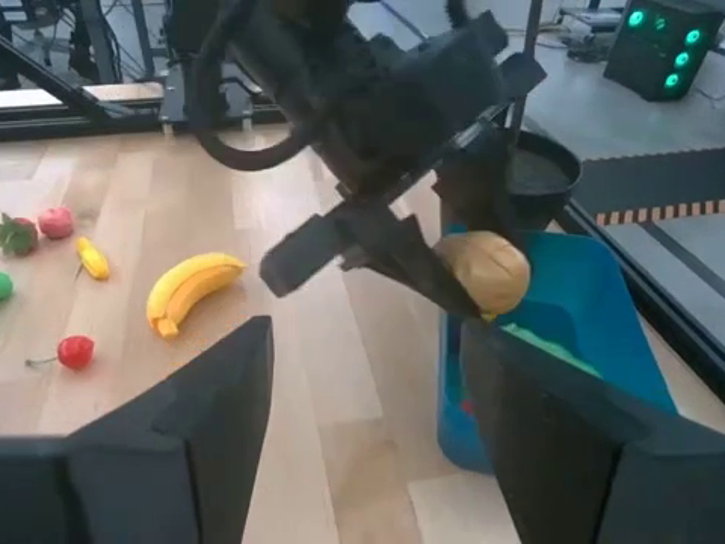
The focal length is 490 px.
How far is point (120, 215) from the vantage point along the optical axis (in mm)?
504

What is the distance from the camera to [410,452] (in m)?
0.32

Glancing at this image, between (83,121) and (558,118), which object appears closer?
(83,121)

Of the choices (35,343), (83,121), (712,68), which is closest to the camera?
(35,343)

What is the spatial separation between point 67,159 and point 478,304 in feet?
1.87

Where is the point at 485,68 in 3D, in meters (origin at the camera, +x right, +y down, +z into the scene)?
(0.050, -0.083, 0.203)

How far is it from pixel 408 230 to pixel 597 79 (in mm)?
3635

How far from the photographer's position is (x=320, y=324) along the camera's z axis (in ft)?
1.33

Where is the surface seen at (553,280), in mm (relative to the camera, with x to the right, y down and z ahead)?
(162, 7, 433)

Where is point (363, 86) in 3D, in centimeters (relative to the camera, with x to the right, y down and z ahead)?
(0.0, -8.4, 22.3)

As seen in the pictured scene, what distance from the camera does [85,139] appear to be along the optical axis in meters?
0.63

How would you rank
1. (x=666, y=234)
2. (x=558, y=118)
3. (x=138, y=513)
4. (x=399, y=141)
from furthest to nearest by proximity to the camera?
(x=558, y=118), (x=666, y=234), (x=399, y=141), (x=138, y=513)

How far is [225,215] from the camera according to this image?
1.690 feet

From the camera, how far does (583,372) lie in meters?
0.08

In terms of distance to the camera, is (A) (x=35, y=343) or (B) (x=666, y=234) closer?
(A) (x=35, y=343)

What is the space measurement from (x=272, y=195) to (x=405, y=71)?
1.213ft

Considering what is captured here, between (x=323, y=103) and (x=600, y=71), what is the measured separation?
12.530ft

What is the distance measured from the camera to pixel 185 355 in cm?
36.9

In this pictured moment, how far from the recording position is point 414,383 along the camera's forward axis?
0.37 meters

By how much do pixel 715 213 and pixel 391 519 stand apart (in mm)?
2426

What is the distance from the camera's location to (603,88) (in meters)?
3.19

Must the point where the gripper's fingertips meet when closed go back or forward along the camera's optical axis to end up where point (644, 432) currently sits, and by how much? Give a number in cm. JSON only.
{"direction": "back", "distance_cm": 4.6}

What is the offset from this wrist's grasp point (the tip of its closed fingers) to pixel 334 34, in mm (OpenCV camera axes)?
(-14, -130, 118)

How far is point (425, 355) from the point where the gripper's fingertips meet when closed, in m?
0.28

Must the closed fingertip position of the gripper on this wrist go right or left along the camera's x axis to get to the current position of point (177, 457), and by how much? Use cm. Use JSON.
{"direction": "left", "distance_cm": 2.1}

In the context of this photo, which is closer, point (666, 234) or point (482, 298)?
point (482, 298)
